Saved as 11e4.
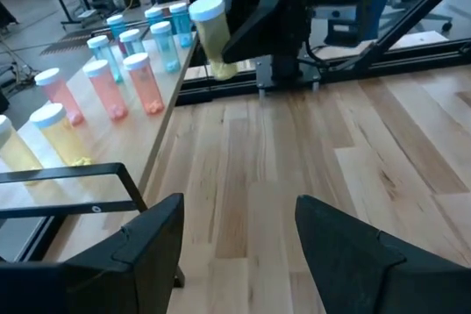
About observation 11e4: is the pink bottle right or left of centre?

left

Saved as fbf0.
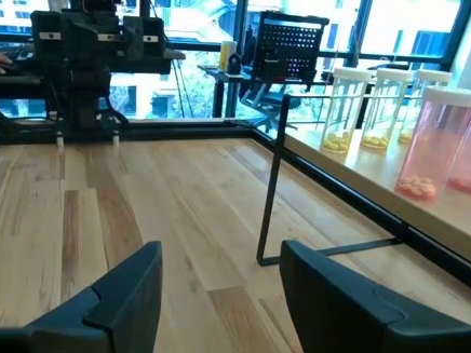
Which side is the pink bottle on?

right

